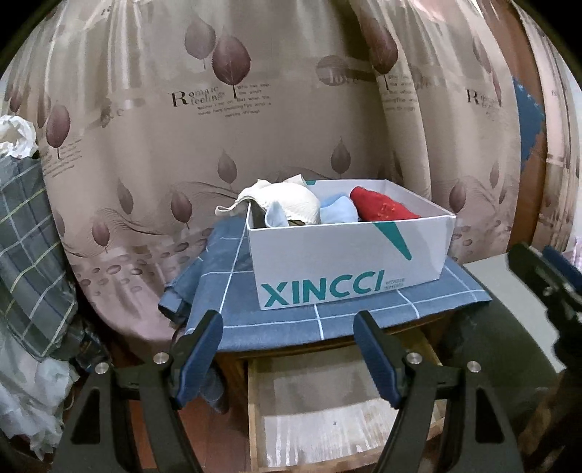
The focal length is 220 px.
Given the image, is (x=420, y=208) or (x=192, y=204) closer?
(x=420, y=208)

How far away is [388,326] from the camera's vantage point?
24.2 cm

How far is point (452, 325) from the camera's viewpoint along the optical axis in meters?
0.35

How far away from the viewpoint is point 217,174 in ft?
1.81

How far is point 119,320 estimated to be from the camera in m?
0.53

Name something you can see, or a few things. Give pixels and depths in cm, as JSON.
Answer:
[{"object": "blue checked cloth", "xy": [327, 317], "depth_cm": 26.5}, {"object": "white shoe box", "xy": [346, 269], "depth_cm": 27.3}, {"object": "pulled-out drawer", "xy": [327, 411], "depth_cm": 34.4}]

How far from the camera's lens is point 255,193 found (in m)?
0.33

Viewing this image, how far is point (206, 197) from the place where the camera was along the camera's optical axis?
1.884 ft

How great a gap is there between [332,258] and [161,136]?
51.0 centimetres

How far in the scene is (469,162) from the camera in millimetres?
412

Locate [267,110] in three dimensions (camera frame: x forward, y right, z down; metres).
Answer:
(0.456, -0.049, -0.340)

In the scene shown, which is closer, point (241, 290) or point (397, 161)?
point (241, 290)

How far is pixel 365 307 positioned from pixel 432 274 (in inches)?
5.44

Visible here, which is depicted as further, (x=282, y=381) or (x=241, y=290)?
(x=282, y=381)

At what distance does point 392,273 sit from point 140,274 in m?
0.64

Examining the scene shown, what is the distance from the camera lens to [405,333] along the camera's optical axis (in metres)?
0.46

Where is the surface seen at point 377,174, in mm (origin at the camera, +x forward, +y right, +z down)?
(566, 252, -216)

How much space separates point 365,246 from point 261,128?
40.8 centimetres
